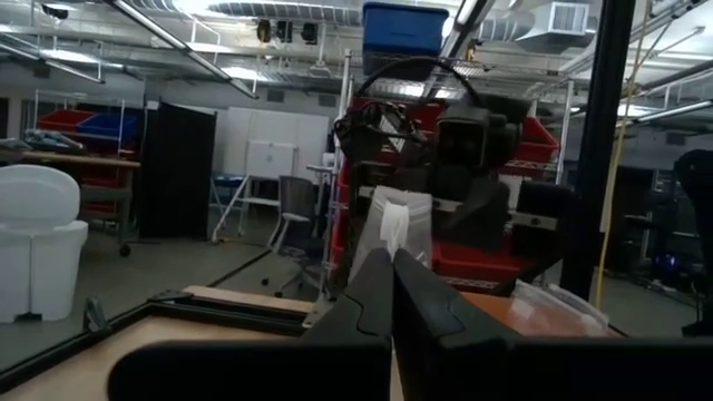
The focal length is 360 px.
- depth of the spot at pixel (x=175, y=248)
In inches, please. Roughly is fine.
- 155 in
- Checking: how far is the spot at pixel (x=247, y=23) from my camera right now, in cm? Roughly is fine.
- 435 cm
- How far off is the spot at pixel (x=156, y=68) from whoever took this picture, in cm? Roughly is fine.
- 511 cm
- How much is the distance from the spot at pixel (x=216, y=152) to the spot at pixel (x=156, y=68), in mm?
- 1692 mm
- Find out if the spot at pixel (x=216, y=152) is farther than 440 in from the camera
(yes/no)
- No
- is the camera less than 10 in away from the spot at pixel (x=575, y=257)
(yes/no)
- No
